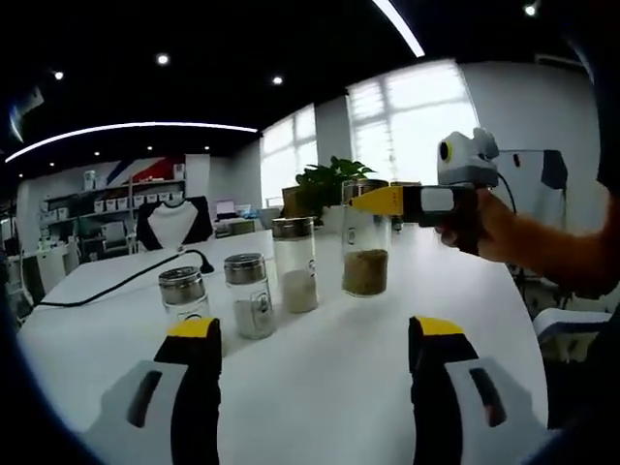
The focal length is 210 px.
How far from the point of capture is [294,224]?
238 millimetres

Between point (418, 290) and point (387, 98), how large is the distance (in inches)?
107.55

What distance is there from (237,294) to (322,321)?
10.5 centimetres

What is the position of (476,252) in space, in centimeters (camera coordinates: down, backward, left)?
(2.4, -18.0, -18.4)

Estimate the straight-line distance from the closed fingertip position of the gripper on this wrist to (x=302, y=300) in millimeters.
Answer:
129

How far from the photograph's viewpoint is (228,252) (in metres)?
0.66

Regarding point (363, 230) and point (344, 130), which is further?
point (344, 130)

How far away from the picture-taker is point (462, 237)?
180 mm

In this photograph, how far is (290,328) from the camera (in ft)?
0.70

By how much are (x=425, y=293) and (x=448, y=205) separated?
168mm

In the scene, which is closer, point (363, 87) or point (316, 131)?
point (363, 87)

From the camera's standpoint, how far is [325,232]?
1008 millimetres

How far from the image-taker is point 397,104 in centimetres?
206.7

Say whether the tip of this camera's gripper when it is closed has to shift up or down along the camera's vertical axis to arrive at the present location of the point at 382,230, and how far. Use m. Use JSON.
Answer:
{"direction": "up", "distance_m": 0.052}

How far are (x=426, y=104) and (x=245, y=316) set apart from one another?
8.758 feet

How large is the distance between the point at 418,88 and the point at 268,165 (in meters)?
3.19

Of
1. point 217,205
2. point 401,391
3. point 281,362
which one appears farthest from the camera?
point 217,205

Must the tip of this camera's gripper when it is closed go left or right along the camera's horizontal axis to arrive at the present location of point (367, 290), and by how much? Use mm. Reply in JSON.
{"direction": "right", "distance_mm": 55}

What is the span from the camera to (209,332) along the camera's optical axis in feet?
0.28

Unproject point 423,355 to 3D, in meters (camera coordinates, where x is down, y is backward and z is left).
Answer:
(0.054, -0.067, -0.047)

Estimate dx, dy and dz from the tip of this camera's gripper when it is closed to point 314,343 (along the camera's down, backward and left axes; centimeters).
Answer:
(6.4, -6.1, -0.1)

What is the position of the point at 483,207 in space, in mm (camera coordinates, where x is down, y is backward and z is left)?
(-24, -155, -171)

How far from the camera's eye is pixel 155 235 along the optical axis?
84.3 centimetres

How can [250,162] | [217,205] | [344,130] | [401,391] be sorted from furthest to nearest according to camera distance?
[250,162], [217,205], [344,130], [401,391]

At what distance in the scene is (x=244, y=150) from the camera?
4.61 metres

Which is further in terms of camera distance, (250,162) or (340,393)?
(250,162)

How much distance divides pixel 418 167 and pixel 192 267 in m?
2.44
